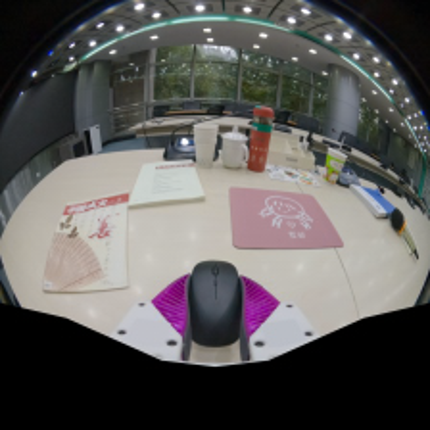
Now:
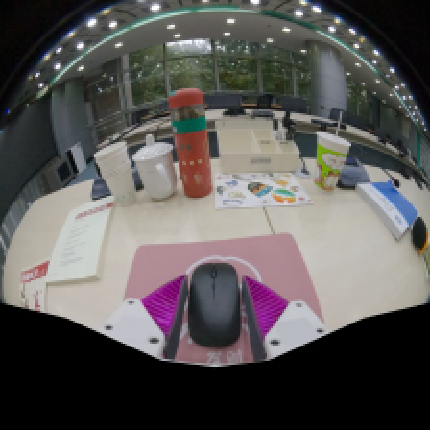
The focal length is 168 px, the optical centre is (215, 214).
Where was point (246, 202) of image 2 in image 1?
[286, 179]
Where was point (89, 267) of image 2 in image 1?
[194, 193]
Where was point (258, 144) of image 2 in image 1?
[290, 149]
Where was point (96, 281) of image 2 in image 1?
[201, 201]
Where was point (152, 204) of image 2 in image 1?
[227, 169]
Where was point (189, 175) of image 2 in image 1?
[256, 156]
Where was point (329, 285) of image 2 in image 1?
[335, 218]
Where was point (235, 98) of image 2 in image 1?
hidden
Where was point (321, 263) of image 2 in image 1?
[329, 210]
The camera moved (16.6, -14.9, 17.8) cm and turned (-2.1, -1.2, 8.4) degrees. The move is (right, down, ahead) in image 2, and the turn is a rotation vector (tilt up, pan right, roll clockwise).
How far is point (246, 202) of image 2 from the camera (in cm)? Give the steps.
Match in image 1: (286, 179)
Lens distortion: too large to triangulate
Depth by eye ≈ 33.2 cm
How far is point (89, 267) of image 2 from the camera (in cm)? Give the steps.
Match in image 1: (194, 193)
Lens distortion: too large to triangulate
Depth by eye ≈ 21.3 cm
